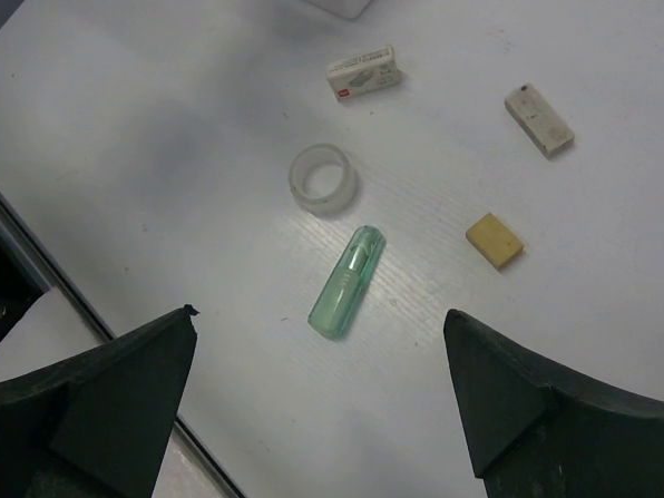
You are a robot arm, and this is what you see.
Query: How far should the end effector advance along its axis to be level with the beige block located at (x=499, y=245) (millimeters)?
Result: 112 mm
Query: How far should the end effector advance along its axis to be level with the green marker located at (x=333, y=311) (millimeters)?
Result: 90 mm
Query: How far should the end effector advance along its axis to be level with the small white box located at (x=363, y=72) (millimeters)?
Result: 249 mm
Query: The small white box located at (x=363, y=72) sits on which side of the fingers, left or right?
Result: Right
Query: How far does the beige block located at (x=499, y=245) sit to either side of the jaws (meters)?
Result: 0.112 m to the right
